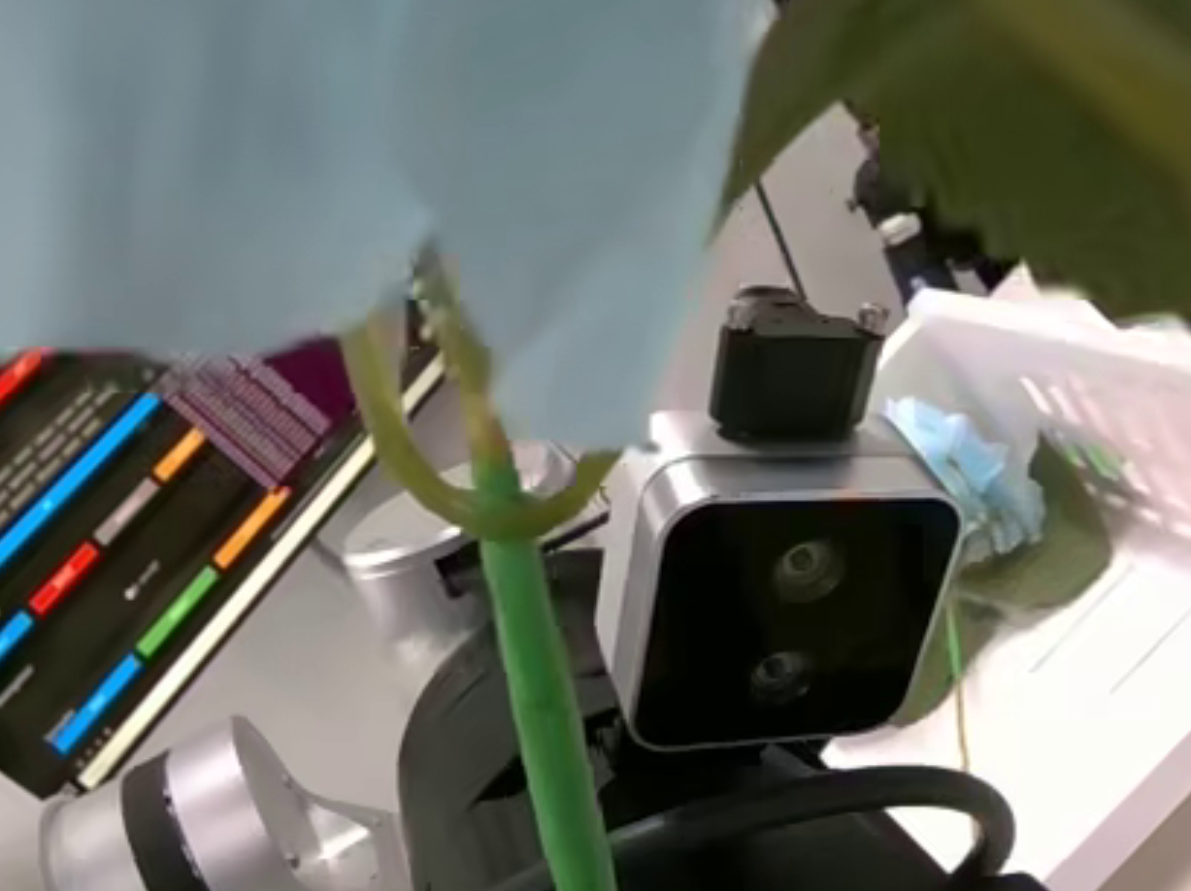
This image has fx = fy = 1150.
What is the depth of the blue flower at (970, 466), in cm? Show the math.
True span: about 8.9 cm
Edges: (939, 408), (1015, 552)
Span in the image = sqrt((1015 - 939)^2 + (552 - 408)^2) = 163 px
Distance = focal length * true span / span in the image = 1150 * 8.9 / 163 = 62.8 cm
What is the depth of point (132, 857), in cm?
31.9
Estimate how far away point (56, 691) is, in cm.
158.3
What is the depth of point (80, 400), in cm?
166.7
